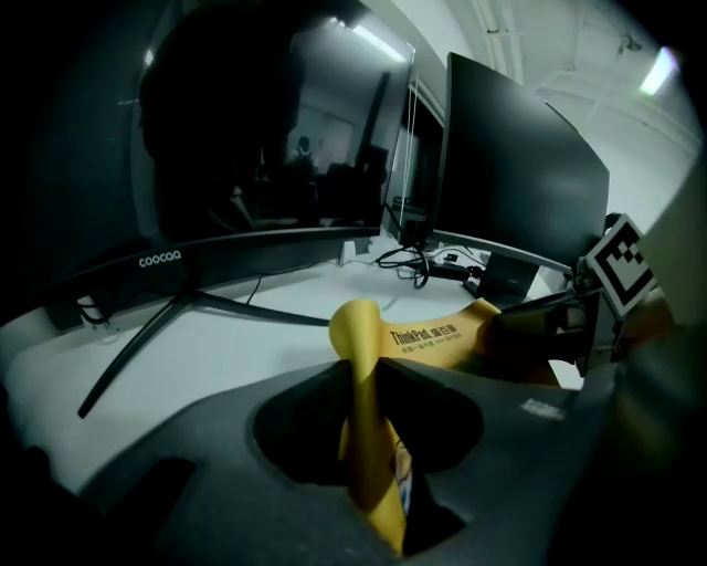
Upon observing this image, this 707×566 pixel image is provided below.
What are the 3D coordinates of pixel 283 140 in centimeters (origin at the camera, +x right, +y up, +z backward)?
(-7.1, 13.6, -12.6)

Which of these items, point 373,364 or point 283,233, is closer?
point 373,364

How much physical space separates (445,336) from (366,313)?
9.6cm

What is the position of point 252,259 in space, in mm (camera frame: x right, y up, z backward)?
(-174, 37, -253)

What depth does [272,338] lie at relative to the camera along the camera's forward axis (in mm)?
178

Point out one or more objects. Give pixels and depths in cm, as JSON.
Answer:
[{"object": "monitor", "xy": [222, 167], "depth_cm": 10.4}]

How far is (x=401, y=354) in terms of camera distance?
13.2cm

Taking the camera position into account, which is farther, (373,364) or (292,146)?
(292,146)

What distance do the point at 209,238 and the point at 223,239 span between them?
0.014m

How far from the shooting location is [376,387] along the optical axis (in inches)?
3.72

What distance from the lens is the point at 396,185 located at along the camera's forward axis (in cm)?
118.8

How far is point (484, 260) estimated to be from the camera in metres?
0.693

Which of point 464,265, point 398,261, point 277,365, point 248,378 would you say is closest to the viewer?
point 248,378

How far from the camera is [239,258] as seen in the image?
0.234 metres

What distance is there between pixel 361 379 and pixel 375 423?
2.9cm

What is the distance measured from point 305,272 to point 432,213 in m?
0.265

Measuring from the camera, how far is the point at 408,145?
3.801ft

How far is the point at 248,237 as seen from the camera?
15.1cm
